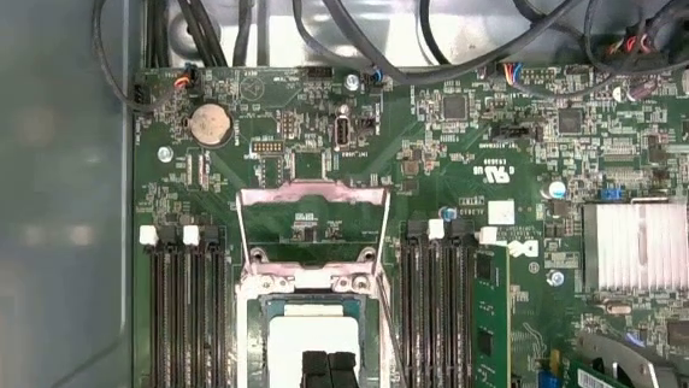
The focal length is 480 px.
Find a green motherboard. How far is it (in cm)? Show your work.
Position in the image: (465, 181)
Edge pixels: (134, 251), (616, 259)
Size in the image = sqrt((616 - 134)**2 + (259 - 251)**2) = 482 px
Actual size ~ 23.4 cm
Distance = focal length * actual size / size in the image = 480 * 23.4 / 482 = 23.3 cm
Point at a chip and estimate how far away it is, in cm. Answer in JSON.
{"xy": [454, 105], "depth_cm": 24.1}
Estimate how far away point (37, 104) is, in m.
0.158
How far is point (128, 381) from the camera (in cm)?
23.7
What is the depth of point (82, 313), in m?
0.192
